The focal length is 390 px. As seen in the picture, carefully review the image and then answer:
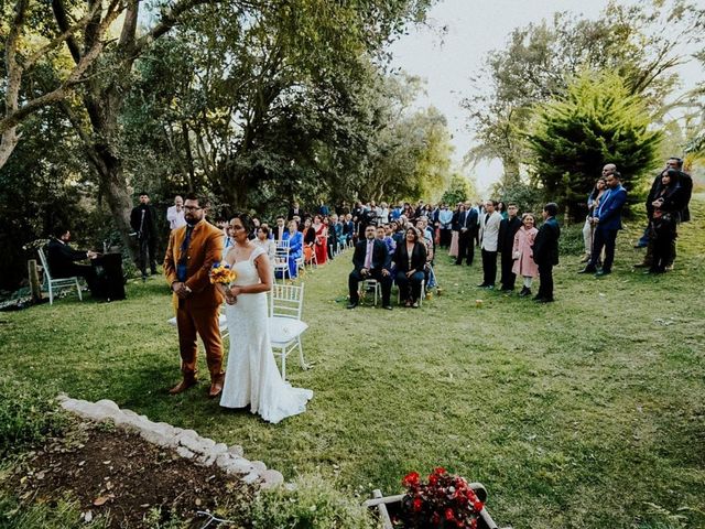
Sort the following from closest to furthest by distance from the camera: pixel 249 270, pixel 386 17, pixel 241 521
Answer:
pixel 241 521 < pixel 249 270 < pixel 386 17

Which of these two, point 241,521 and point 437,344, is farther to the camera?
point 437,344

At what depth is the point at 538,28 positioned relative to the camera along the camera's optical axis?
20.1 meters

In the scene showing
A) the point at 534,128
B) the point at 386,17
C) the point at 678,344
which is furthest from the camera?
the point at 534,128

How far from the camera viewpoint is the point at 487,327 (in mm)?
6578

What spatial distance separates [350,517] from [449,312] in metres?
5.93

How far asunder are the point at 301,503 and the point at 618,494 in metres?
2.45

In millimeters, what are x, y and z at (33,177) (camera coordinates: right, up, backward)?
(-12485, 3385, -15305)

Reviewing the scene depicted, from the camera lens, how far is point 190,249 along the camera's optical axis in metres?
4.34

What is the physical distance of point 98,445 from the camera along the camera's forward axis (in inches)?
118

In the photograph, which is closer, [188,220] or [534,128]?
[188,220]

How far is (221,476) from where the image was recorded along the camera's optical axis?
8.72ft

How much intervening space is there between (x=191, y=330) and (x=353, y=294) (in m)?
4.33

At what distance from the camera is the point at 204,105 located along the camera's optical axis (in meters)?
13.3

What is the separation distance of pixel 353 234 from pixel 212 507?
53.7ft

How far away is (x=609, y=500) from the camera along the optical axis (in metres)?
2.87

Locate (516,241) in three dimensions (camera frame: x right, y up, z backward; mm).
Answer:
(3583, 495, -8562)

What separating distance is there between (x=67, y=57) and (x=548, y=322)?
15.2m

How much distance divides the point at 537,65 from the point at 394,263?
18354mm

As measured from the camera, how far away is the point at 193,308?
4352 mm

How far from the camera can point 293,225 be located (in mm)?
11125

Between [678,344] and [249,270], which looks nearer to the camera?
[249,270]

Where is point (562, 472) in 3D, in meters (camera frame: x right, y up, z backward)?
(1.70, -1.68, -3.16)
